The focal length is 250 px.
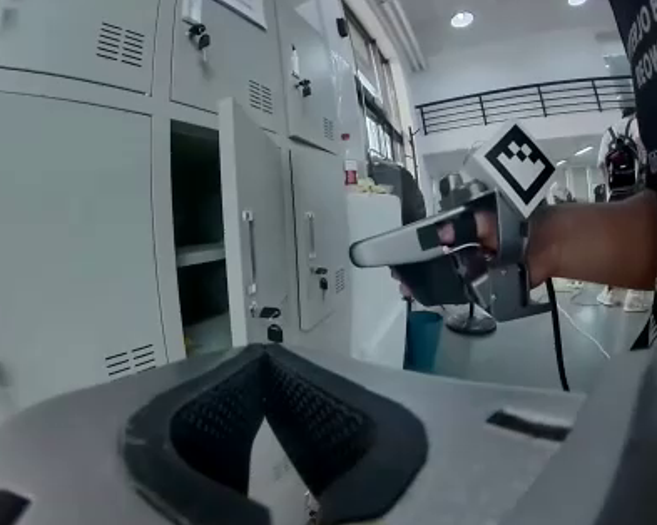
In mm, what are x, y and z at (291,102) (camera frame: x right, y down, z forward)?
(-71, -374, 520)

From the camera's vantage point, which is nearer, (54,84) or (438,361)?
(54,84)

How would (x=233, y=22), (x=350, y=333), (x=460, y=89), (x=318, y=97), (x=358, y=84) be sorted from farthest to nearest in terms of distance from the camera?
(x=460, y=89)
(x=358, y=84)
(x=350, y=333)
(x=318, y=97)
(x=233, y=22)

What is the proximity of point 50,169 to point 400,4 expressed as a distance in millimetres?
6020

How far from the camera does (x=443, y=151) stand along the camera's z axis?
579.1 cm

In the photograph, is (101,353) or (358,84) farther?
(358,84)

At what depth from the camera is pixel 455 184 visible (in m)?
0.24

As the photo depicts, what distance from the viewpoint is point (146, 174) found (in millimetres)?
255

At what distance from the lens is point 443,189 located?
0.864 ft

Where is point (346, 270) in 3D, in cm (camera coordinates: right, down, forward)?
(5.8, 2.4, 81.2)

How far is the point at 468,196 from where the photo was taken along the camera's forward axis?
0.22 metres

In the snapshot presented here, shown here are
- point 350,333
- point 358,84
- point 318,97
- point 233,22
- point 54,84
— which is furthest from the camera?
point 358,84

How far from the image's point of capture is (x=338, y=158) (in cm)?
74.5

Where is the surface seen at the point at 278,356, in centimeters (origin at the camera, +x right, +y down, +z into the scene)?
(-2.0, 4.1, 10.5)

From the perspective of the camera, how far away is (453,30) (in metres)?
4.59

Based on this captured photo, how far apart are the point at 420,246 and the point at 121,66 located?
16.38 inches

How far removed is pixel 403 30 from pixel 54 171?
658.3 centimetres

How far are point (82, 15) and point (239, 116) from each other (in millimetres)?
268

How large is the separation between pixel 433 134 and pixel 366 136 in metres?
3.77

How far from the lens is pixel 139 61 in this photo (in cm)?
21.3

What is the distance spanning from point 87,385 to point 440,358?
72.46 inches

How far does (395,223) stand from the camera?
1122 mm

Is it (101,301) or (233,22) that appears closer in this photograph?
(101,301)
